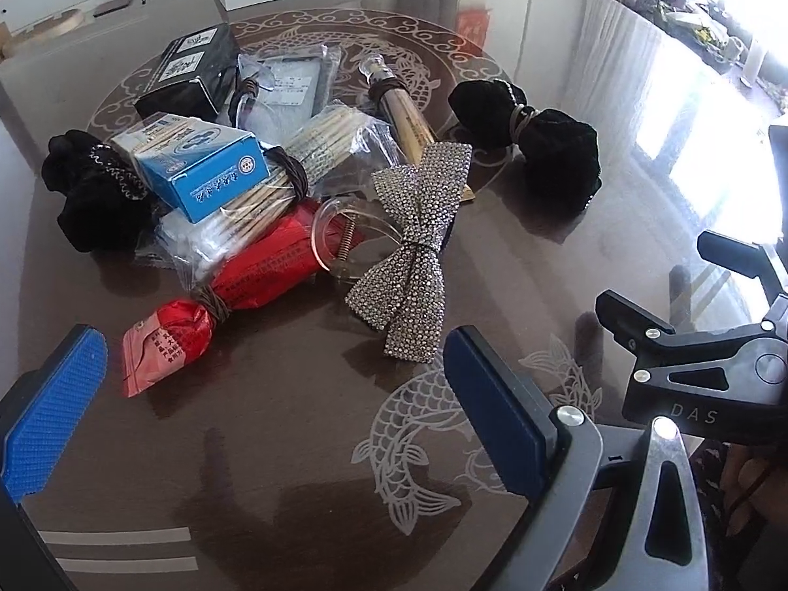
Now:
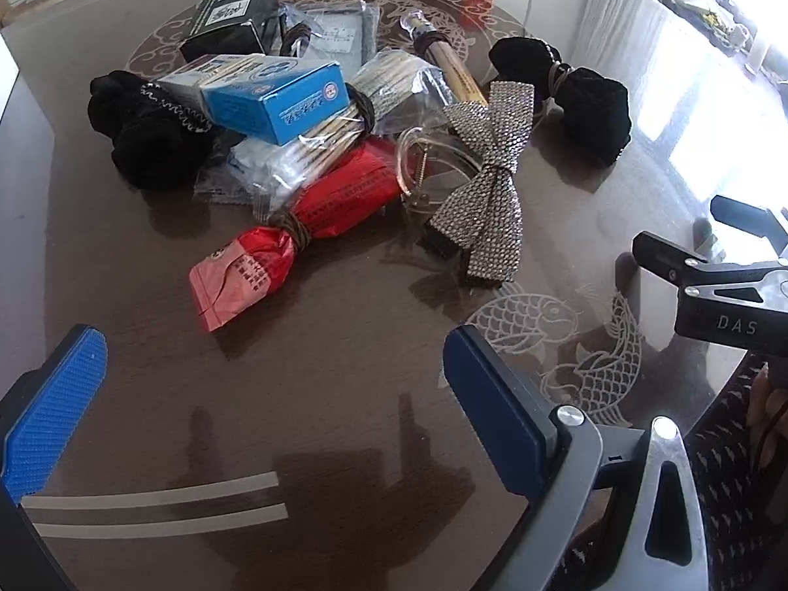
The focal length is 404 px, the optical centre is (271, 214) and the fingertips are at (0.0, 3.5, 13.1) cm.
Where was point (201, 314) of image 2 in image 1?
[125, 380]
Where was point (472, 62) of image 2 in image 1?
[434, 107]
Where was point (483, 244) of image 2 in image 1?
[400, 325]
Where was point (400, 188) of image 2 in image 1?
[319, 263]
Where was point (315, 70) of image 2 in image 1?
[229, 145]
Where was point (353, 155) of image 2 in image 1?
[280, 224]
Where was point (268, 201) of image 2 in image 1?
[191, 273]
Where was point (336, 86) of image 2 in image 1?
[254, 159]
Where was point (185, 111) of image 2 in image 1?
[126, 176]
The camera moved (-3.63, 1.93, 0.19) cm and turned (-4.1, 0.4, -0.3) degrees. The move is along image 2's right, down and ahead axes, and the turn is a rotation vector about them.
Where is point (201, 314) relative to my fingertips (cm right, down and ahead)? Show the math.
In image 1: (125, 380)
Lens distortion: too large to triangulate
Estimated depth ≈ 15.8 cm
Right of the camera = (x − centre x) × depth ÷ focal length = (201 − 271) × 15.8 ÷ 404 = -2.7 cm
Down from the camera = (y − centre y) × depth ÷ focal length = (314 − 214) × 15.8 ÷ 404 = 3.9 cm
From the fingertips = (right, down, depth) − fingertips = (-2.7, 3.9, 15.8) − (0.0, 3.5, 13.1) = (-2.7, 0.4, 2.7) cm
Between the fingers? no
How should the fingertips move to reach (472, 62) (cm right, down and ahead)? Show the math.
In image 1: (434, 107)
Lens distortion: too large to triangulate
Estimated depth ≈ 26.8 cm
Right of the camera ≈ 15.5 cm
Down from the camera ≈ -11.8 cm
From the fingertips = (right, down, depth) − fingertips = (15.5, -11.8, 26.8) − (0.0, 3.5, 13.1) = (15.5, -15.3, 13.7) cm
Between the fingers? no
